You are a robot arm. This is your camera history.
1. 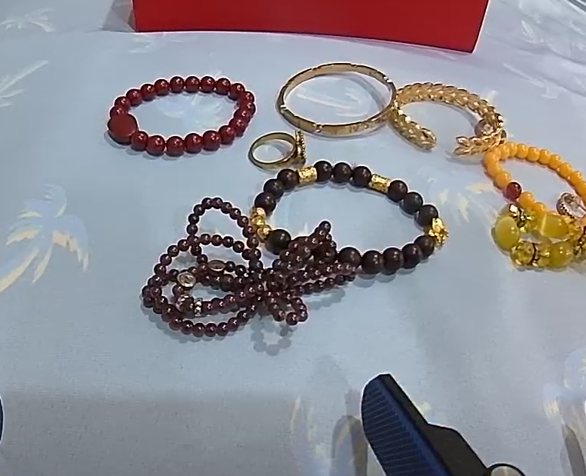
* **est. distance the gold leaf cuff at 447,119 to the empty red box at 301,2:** 0.11 m
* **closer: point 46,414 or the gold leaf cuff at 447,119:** point 46,414
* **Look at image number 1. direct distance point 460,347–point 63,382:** 0.12 m
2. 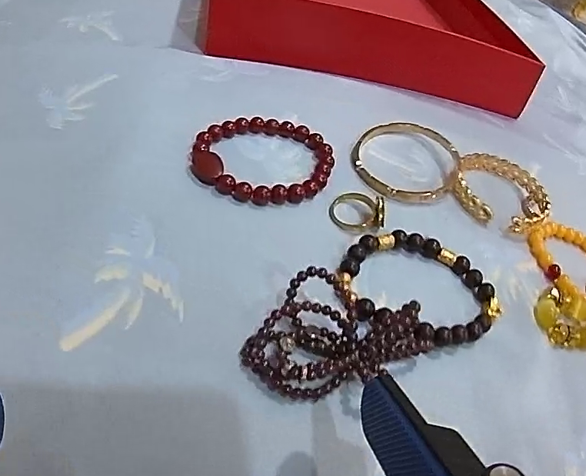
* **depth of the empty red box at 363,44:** 0.27 m
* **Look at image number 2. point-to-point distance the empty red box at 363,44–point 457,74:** 0.07 m
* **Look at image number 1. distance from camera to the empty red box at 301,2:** 0.26 m
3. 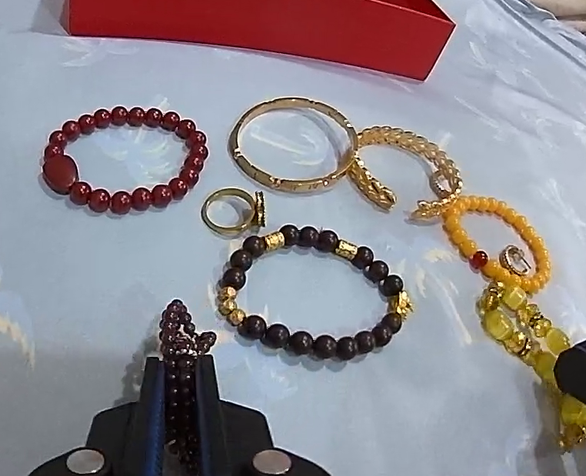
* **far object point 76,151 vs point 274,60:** point 274,60
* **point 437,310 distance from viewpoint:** 0.18 m
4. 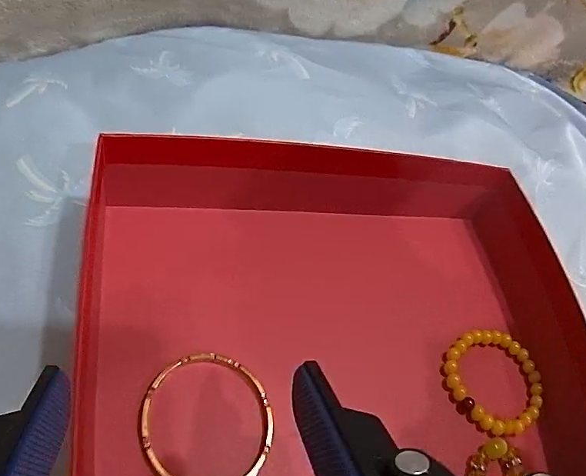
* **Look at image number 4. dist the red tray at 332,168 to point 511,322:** 0.14 m
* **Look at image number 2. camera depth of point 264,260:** 0.18 m
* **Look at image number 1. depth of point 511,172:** 0.21 m
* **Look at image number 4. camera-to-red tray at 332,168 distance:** 0.24 m
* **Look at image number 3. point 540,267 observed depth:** 0.23 m
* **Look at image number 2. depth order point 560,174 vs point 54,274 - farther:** point 560,174
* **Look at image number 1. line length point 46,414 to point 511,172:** 0.22 m
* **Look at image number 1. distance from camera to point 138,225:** 0.16 m
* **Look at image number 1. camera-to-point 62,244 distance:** 0.15 m
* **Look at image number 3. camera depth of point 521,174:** 0.28 m
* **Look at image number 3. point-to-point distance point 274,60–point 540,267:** 0.18 m
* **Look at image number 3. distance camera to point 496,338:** 0.19 m
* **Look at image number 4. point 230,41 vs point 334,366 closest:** point 334,366
